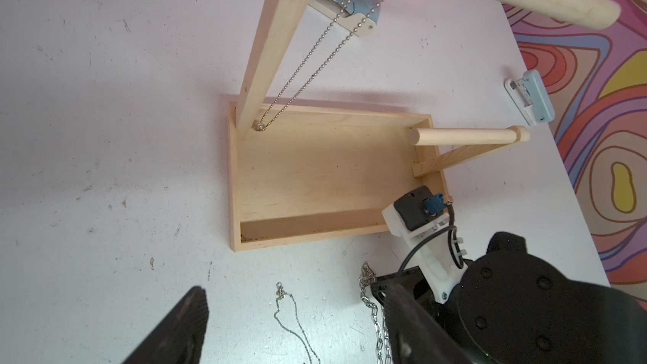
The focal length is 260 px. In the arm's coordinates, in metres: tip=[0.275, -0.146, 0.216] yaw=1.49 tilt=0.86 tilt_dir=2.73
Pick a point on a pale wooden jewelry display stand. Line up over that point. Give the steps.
Pale wooden jewelry display stand: at (322, 177)
Spot straight below the gripper: (227, 267)
Gap right in the picture ≈ 0.116 m
Gap up in the picture ≈ 0.103 m
Picture right, in the arm's axes = (cos(yaw), sin(yaw)) = (cos(1.49), sin(1.49)) = (0.081, 0.997)
Picture up, in the arm's axes = (-sin(yaw), cos(yaw)) = (-0.997, 0.081)
Move = gap right × picture right + gap up × picture up = 0.116 × (0.081, 0.997) + 0.103 × (-0.997, 0.081) = (-0.093, 0.124) m
Goal = tip + move = (0.275, -0.146) + (-0.093, 0.124) = (0.182, -0.022) m
Length of the move = √((-0.093)² + 0.124²) = 0.155 m
Lined up before moving (within 0.02 m)? 0.155 ≥ 0.02, so no
